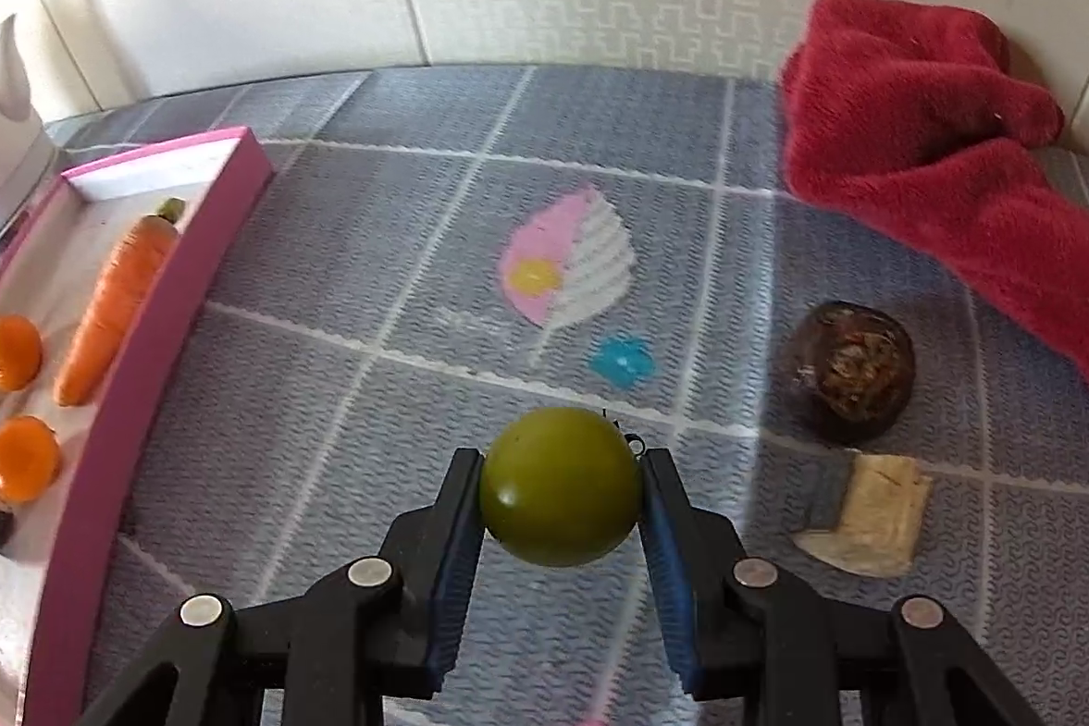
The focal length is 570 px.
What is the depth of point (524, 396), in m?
0.17
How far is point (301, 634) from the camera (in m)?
0.06
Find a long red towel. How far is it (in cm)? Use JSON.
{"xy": [909, 124], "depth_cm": 16.1}
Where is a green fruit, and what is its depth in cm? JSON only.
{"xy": [560, 478], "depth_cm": 10.2}
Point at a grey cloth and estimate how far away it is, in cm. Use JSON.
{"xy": [353, 345], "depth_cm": 19.3}
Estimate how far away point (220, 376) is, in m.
0.19
